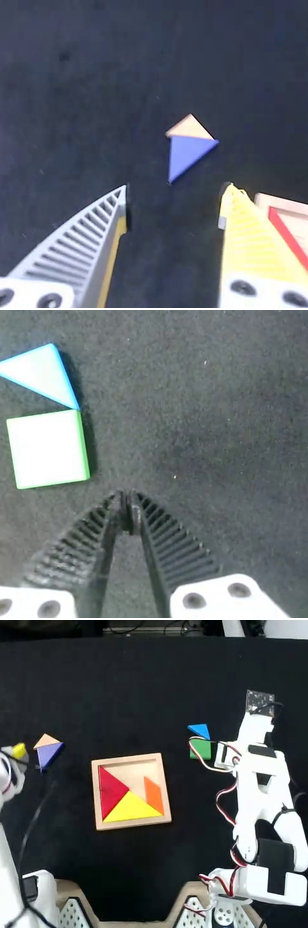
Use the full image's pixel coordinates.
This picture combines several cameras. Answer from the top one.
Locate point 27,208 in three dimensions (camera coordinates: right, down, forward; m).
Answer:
(-0.120, 0.051, 0.274)

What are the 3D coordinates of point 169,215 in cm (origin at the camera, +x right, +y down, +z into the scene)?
(1.5, 5.9, 28.1)

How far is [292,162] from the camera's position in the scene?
307 millimetres

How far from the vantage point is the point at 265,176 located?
301 millimetres

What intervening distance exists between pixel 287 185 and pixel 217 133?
3.39 inches

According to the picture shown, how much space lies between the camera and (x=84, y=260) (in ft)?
0.286

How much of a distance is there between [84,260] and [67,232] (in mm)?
14

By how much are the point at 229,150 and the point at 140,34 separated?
16.9 cm

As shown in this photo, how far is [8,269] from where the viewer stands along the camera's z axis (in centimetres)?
25.7

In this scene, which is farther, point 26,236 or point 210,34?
point 210,34

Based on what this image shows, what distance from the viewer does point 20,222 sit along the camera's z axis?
0.269 meters

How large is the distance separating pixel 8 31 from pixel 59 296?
1.121 ft

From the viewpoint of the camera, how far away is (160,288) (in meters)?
0.261

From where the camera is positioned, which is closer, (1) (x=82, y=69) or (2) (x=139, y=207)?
(2) (x=139, y=207)

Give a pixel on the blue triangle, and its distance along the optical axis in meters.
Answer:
(187, 154), 0.294 meters

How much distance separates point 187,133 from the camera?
304 millimetres

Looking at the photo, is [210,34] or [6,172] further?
[210,34]

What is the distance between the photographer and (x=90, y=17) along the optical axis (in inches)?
13.42
